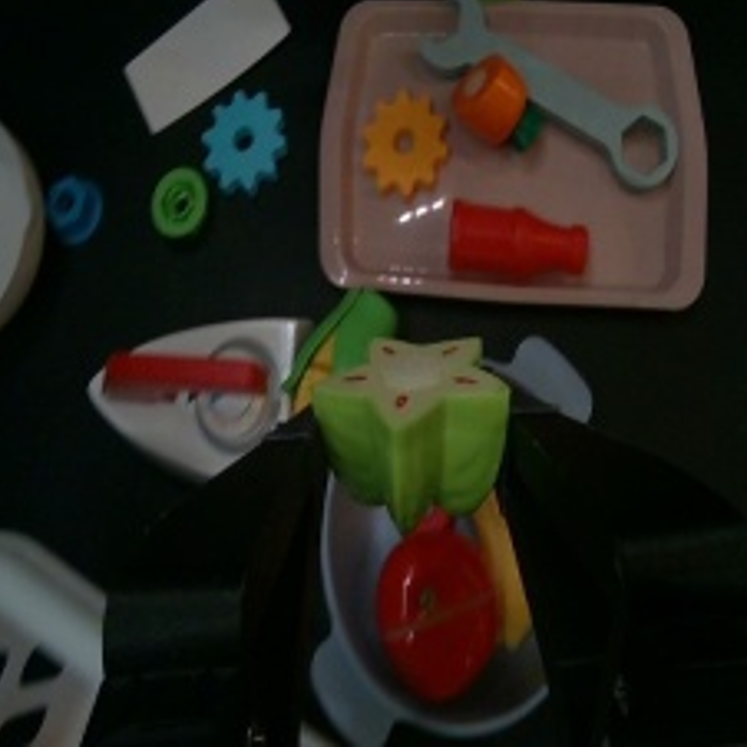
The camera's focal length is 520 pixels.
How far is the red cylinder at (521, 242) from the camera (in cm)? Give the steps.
True size ≈ 7.3 cm
Edges: (452, 236), (587, 249)
Apparent size = √((587 − 452)² + (249 − 236)²) = 136 px
Depth = focal length × true size / apparent size = 520 × 7.3 / 136 = 27.9 cm
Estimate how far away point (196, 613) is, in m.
0.070
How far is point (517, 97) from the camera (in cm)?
28.7
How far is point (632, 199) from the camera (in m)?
0.301
